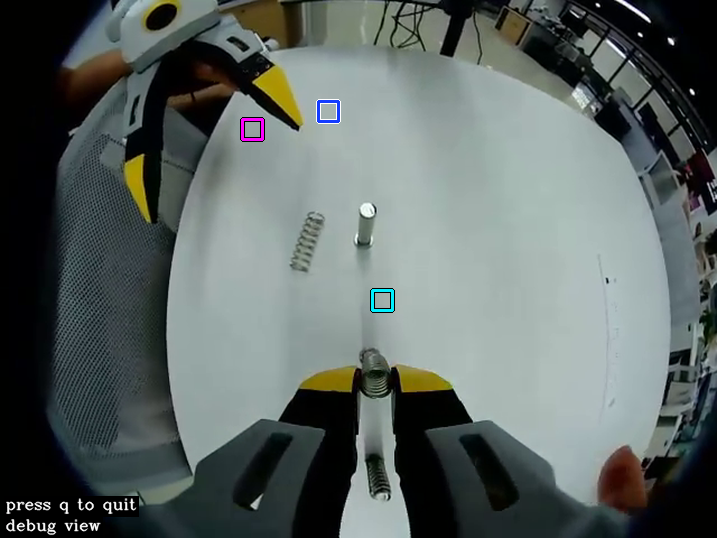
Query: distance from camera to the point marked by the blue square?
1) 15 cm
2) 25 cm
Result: 2) 25 cm
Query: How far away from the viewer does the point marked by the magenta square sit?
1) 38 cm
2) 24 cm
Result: 2) 24 cm
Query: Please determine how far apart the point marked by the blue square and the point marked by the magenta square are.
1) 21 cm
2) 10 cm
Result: 2) 10 cm
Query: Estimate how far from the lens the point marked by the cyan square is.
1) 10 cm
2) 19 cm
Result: 2) 19 cm
